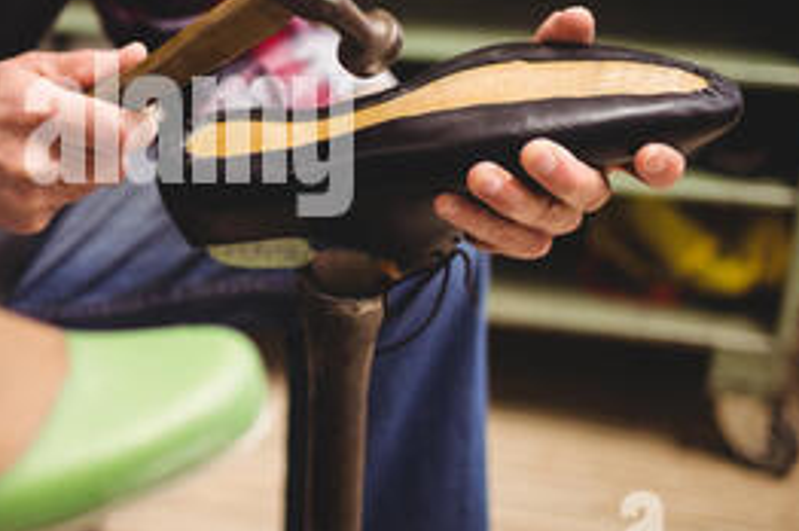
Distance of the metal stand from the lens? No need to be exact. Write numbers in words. seventy-seven centimetres
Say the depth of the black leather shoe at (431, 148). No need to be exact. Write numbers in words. seventy-four centimetres
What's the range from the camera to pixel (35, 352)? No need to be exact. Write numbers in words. sixty centimetres
